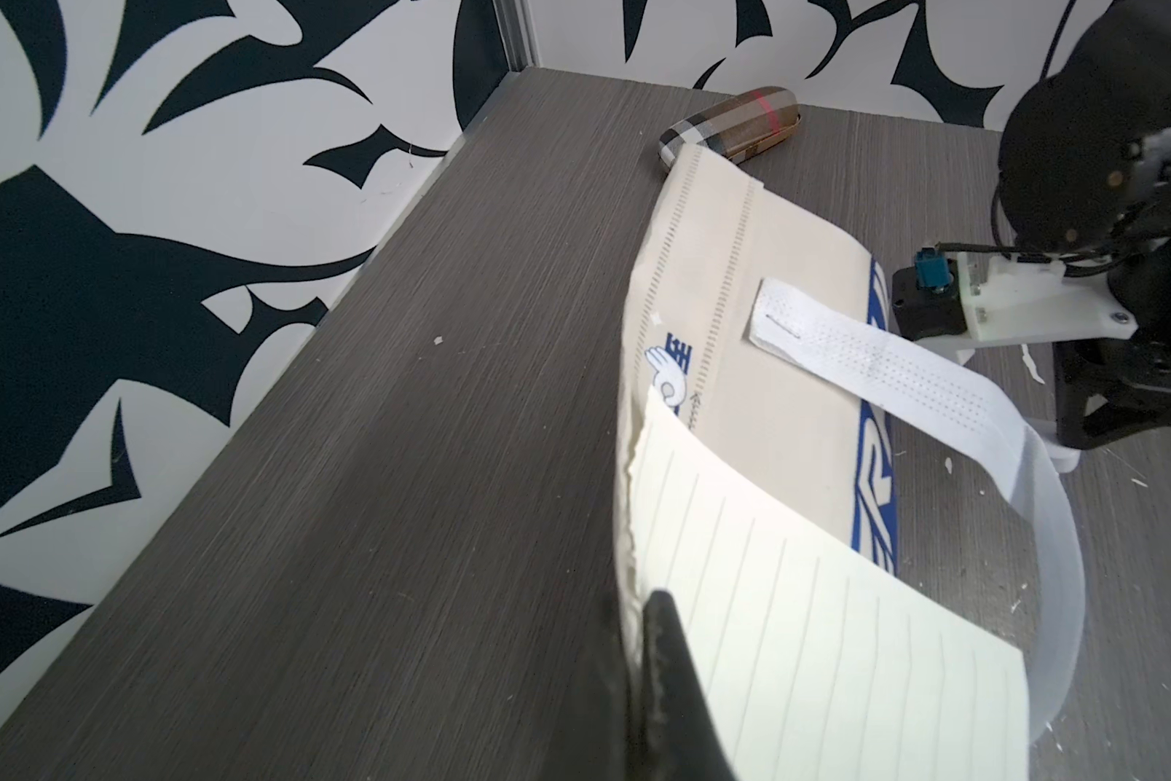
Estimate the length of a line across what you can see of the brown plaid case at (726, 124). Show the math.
Real span: about 6.0 cm
Opposite edges: (717, 103), (743, 160)
Apparent span = sqrt((743 - 717)^2 + (160 - 103)^2) = 63 px
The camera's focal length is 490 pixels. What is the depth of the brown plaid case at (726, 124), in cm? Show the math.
Distance from the camera = focal length * real span / apparent span = 490 * 6.0 / 63 = 46.7 cm
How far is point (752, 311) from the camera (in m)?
0.20
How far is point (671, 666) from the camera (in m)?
0.07
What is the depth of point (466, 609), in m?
0.29
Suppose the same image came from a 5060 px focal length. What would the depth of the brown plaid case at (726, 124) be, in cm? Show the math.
Distance from the camera = focal length * real span / apparent span = 5060 * 6.0 / 63 = 481.9 cm
